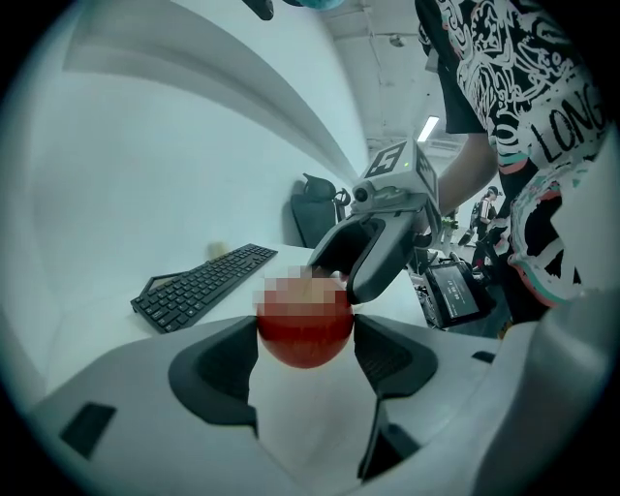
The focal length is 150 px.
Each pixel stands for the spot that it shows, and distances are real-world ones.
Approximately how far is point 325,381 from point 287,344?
12.0cm

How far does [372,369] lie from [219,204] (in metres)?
0.568

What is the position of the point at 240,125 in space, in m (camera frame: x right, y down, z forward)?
(-0.275, -0.478, 0.450)

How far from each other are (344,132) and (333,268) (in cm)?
158.1

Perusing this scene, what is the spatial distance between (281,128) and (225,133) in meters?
0.379

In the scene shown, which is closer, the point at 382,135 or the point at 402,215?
the point at 402,215

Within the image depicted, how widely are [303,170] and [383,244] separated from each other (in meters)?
0.989

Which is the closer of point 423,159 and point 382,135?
point 423,159

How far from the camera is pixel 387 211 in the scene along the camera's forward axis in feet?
0.487

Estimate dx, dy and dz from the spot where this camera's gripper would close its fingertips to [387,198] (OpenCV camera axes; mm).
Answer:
(80, -107, 39)

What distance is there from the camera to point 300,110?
0.626 m

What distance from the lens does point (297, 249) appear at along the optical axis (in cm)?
64.0

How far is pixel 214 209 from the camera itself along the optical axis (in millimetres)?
441

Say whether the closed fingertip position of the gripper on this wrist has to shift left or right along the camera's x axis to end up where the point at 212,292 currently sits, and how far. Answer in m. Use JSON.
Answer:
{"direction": "left", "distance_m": 0.204}

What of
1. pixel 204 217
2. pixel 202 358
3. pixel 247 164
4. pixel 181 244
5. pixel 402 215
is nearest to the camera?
pixel 202 358

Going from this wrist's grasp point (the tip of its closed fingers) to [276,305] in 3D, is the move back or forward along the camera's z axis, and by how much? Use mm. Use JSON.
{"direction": "back", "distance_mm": 24}

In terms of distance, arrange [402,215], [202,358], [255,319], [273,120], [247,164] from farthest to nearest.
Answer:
1. [273,120]
2. [247,164]
3. [402,215]
4. [255,319]
5. [202,358]

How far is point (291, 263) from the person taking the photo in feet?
1.568

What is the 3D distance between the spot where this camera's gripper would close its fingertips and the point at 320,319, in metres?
0.033

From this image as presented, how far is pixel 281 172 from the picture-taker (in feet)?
2.421

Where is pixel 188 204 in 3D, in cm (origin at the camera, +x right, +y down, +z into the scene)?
(-36.5, -12.3, 35.6)

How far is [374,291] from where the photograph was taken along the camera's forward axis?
10.4 centimetres

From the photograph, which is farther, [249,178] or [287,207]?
[287,207]

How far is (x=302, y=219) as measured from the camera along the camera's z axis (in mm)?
858

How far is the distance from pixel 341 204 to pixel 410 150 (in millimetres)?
1257

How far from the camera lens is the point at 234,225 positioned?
1.736 feet

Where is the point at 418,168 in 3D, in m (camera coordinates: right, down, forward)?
(0.111, -0.080, 0.119)
